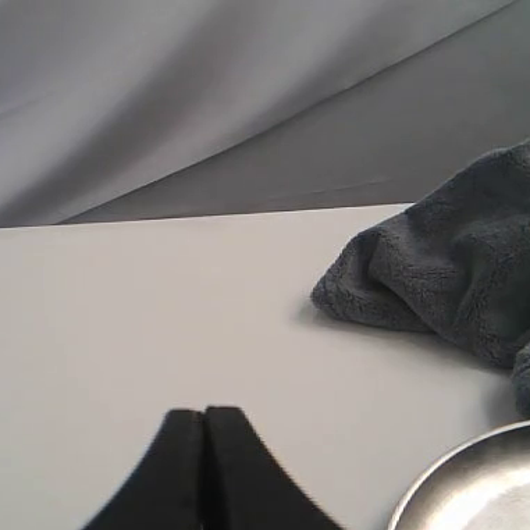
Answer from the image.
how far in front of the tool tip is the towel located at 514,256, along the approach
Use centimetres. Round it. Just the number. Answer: 31
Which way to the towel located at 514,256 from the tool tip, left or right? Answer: right
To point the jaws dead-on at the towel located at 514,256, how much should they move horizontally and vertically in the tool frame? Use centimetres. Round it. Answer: right by 19 and down by 5
